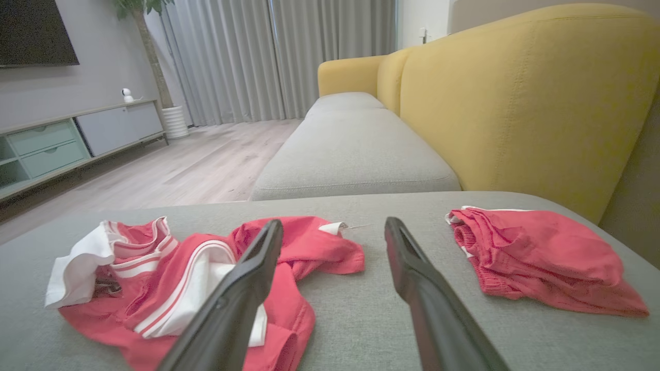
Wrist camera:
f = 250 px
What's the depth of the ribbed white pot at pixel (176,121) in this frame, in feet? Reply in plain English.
Maybe 9.9ft.
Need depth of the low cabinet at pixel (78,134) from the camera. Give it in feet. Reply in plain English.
Somewhere near 6.0ft.
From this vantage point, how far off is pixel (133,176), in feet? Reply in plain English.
Around 6.3ft.
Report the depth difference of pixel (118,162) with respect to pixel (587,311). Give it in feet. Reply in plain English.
Approximately 7.0ft.
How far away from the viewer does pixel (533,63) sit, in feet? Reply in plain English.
That's 1.5ft.
